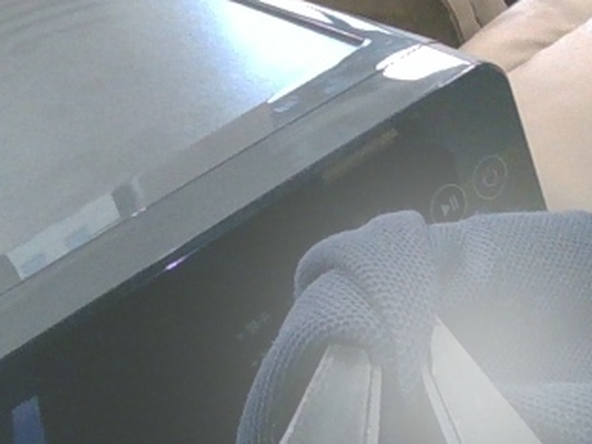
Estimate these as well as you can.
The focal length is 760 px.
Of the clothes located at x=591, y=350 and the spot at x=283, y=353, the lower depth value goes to the spot at x=283, y=353.
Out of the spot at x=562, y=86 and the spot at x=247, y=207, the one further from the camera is the spot at x=562, y=86.
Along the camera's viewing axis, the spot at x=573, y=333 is 4.5in out.
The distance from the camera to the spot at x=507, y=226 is 4.6in.
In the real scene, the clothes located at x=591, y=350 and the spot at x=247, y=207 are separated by 6.4in, point to point.
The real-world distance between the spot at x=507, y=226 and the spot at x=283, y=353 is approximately 1.8in.
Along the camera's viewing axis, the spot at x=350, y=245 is 3.7in out.
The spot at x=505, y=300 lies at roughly 4.3in from the camera.
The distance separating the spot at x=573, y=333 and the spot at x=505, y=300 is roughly 0.5in.
